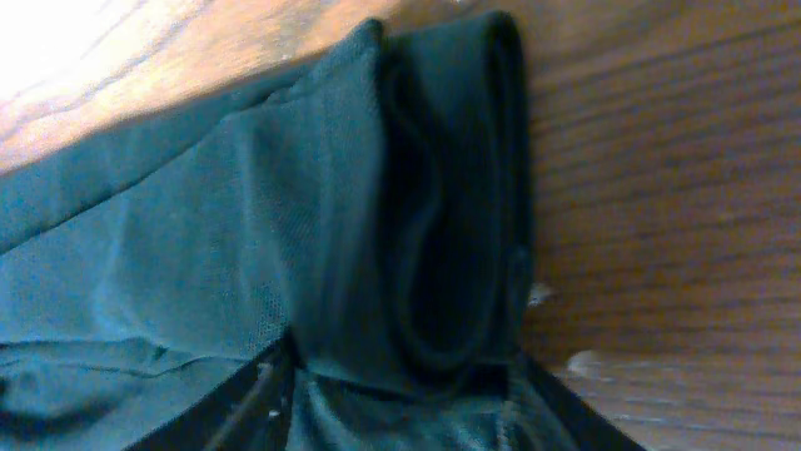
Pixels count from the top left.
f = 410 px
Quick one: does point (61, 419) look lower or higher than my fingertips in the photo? Point (61, 419) is lower in the photo.
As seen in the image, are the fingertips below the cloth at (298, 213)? Yes.
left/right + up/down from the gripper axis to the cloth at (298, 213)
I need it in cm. You'd move 2.5 cm to the left and 3.1 cm up.
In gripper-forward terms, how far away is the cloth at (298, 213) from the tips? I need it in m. It's 0.023 m.
